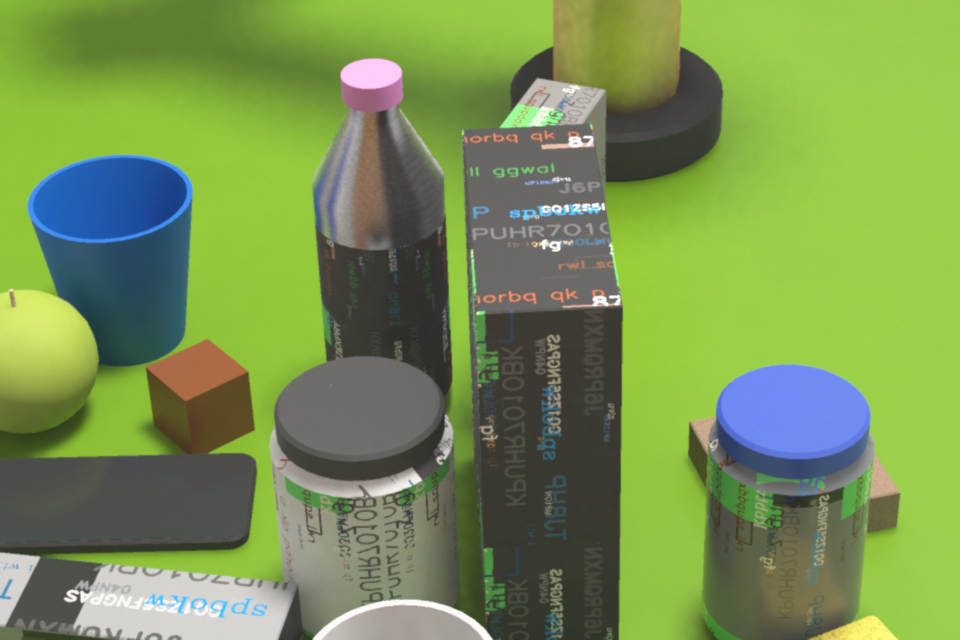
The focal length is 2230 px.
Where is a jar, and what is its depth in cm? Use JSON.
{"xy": [364, 488], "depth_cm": 99.2}
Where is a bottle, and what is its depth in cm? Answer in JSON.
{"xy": [383, 233], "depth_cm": 111.0}
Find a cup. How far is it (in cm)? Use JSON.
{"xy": [123, 271], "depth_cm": 119.8}
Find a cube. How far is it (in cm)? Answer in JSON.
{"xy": [200, 398], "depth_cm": 115.9}
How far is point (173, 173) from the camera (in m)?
1.242
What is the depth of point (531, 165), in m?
1.027
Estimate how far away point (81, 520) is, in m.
1.126
